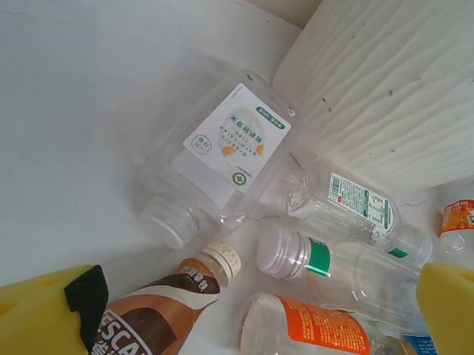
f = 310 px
In a 180-degree rotated copy of this photo, is the gripper to the left of the orange-labelled bottle @ column 319, row 326?
no

After a vertical cut through the gripper's center, which piece, left or right, should I keep to hold on to the brown coffee bottle @ column 160, row 315?
left

Cutting the photo along a vertical line between the brown coffee bottle @ column 160, row 315 and the orange-labelled bottle @ column 319, row 326, which half, left or right, would the orange-labelled bottle @ column 319, row 326 end up in?
right

